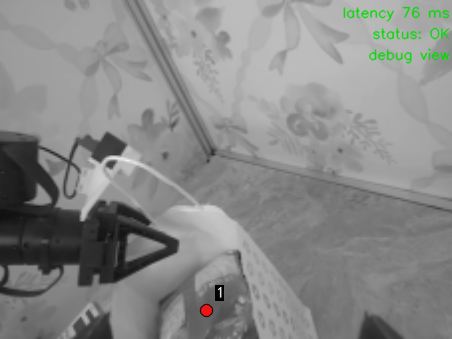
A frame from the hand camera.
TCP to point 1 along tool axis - 5.9 inches
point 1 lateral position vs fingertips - 1.6 inches to the left
